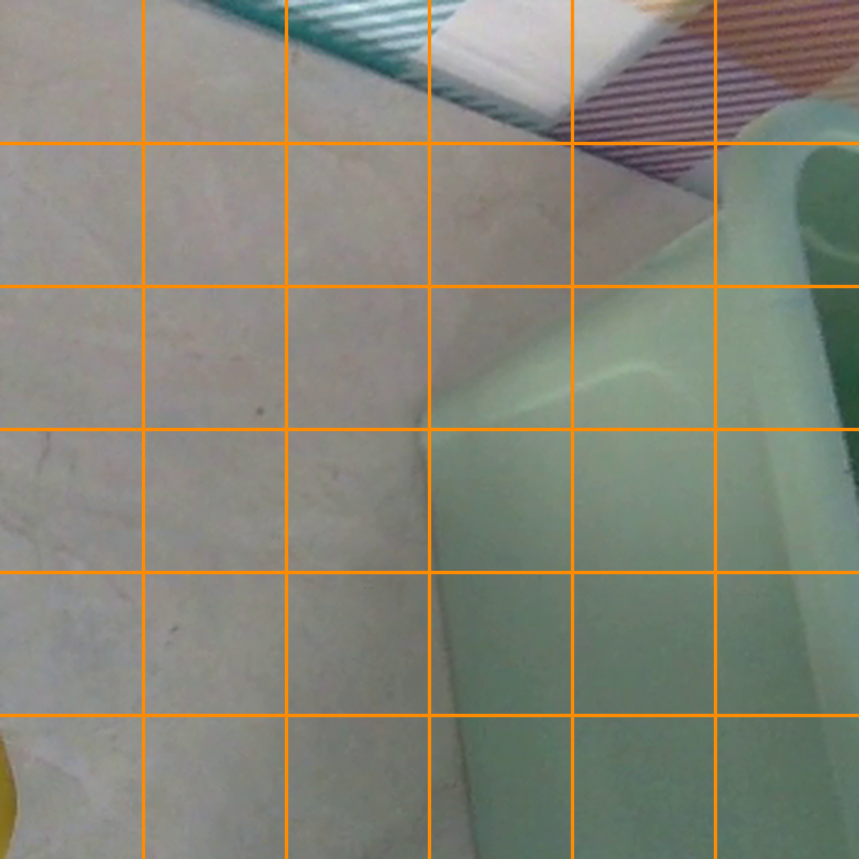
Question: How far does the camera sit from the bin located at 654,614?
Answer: ~0.268m

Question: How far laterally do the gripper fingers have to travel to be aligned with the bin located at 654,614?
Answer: 0.058m right

